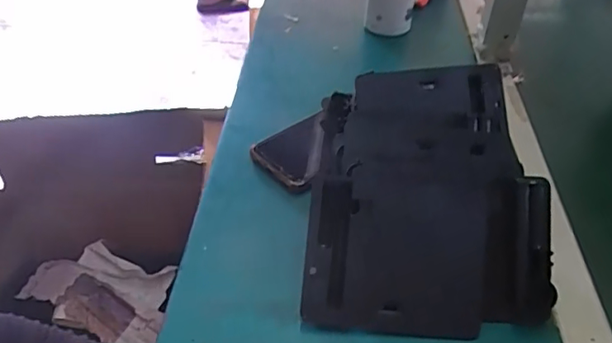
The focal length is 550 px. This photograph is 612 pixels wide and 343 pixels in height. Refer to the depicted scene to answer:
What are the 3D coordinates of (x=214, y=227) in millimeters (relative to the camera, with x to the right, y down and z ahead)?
(-82, 50, 486)

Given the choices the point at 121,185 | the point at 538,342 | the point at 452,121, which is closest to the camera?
the point at 538,342

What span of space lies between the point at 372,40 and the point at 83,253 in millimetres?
647

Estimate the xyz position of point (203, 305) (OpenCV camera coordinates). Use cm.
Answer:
(-8.0, 10.5, 42.4)

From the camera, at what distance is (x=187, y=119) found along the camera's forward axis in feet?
2.736

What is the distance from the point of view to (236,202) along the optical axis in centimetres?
51.4

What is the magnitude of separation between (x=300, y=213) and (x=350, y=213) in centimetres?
9.6

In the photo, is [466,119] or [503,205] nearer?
[503,205]

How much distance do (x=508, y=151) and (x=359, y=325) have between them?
19.3 centimetres

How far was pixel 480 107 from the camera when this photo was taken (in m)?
0.493

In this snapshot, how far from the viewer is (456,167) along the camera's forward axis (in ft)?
1.451

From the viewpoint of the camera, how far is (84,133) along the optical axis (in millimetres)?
861

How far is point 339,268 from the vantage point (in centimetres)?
41.6

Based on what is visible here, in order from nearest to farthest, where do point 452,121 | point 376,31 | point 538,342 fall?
point 538,342
point 452,121
point 376,31

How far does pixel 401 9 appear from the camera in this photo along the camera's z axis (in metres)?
0.759

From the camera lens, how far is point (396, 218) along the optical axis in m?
0.425

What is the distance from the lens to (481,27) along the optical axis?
72.4 centimetres

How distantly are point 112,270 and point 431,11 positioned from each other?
2.371 feet

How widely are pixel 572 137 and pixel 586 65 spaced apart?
36.0 centimetres

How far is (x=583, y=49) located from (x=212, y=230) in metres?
0.884

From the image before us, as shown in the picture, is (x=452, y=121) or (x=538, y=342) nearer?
(x=538, y=342)

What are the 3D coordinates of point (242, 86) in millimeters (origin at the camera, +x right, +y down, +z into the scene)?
(-84, -111, 714)

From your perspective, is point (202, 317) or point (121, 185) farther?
point (121, 185)
